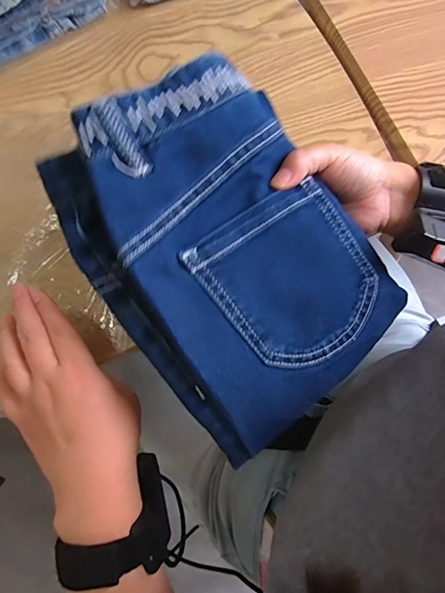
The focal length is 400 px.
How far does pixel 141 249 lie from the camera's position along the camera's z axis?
261mm

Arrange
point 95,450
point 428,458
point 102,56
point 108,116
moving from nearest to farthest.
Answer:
point 428,458, point 108,116, point 95,450, point 102,56

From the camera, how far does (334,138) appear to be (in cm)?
40.4

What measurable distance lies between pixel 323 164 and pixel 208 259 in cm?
11.3

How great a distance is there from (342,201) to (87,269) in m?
0.197

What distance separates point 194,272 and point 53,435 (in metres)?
0.149

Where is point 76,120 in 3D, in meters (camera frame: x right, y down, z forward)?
(-0.089, -0.110, 0.254)

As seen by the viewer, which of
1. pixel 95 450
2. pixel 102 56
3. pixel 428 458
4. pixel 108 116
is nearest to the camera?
pixel 428 458

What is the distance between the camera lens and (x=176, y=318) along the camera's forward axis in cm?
26.0

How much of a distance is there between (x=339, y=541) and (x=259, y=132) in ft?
0.847

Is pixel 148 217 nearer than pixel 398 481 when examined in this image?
No

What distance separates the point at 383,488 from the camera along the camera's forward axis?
0.213 m

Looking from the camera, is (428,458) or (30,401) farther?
(30,401)

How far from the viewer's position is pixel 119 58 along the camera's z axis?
0.454 metres

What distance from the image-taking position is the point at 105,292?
0.275 m

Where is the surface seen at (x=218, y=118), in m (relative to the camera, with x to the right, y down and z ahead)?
(-0.001, -0.121, 0.267)

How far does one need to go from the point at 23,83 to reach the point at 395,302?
45.1 centimetres

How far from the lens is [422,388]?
0.803 ft

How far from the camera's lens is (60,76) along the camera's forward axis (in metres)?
0.451

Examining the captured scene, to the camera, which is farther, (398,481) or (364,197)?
(364,197)

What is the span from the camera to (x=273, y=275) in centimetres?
28.0

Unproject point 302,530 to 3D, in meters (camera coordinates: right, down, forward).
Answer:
(0.047, 0.135, 0.231)

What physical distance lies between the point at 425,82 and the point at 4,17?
0.432 metres
